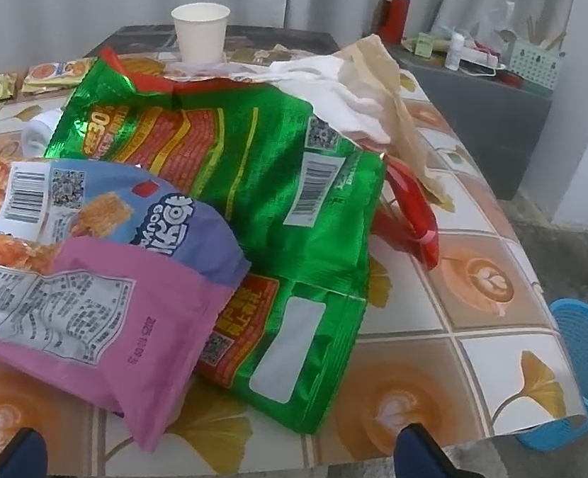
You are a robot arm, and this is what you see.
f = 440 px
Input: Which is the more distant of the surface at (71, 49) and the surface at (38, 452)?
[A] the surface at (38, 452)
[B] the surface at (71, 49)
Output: B
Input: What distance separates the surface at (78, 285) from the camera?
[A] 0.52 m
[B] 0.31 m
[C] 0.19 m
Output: C
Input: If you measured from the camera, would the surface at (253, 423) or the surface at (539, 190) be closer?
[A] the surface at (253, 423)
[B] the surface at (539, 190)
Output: A
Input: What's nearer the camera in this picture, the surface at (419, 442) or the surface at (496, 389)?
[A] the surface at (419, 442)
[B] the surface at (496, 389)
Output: A
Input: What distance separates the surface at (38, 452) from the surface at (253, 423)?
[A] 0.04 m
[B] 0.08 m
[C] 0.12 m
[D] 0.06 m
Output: C
